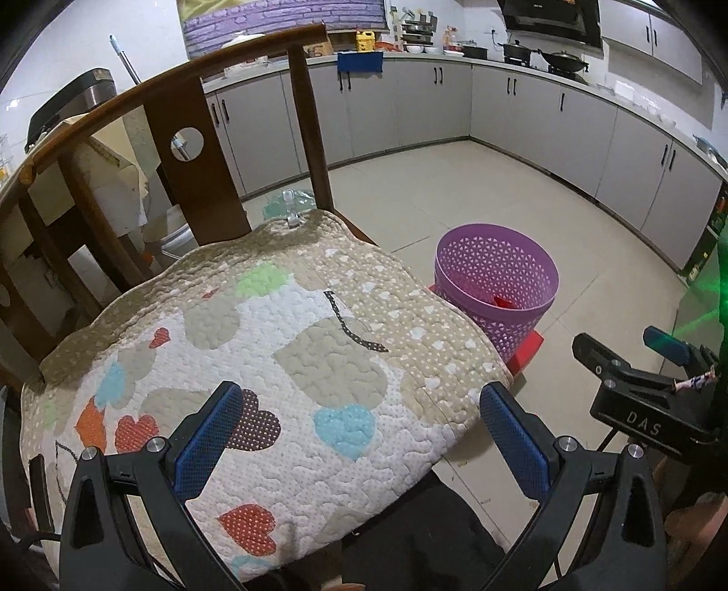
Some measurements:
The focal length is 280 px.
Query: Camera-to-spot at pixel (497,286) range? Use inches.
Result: Approx. 20.5 in.
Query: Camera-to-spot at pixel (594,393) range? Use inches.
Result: Approx. 23.8 in.
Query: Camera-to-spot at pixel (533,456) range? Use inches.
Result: Approx. 2.4 in.
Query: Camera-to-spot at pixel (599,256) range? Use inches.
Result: Approx. 39.1 in.
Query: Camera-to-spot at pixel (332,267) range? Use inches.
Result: Approx. 15.4 in.
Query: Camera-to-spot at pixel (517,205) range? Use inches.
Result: Approx. 50.6 in.
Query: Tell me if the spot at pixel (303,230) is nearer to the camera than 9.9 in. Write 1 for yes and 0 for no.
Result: 0
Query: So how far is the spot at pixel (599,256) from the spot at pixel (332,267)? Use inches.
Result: Approx. 53.7 in.
